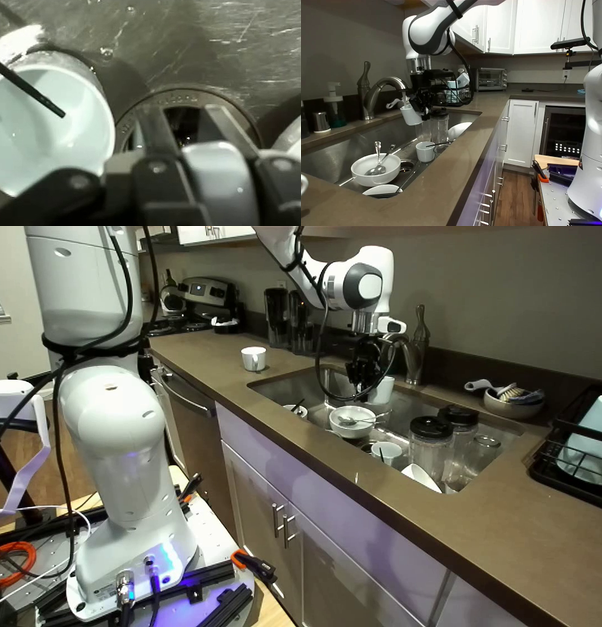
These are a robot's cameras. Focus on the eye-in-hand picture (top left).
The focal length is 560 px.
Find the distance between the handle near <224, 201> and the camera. around 132 millimetres
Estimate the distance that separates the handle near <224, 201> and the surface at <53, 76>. around 204 millimetres
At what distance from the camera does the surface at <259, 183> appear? around 132 millimetres
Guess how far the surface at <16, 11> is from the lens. around 368 millimetres
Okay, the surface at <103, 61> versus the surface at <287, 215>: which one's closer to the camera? the surface at <287, 215>
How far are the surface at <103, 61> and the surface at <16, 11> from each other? around 69 millimetres
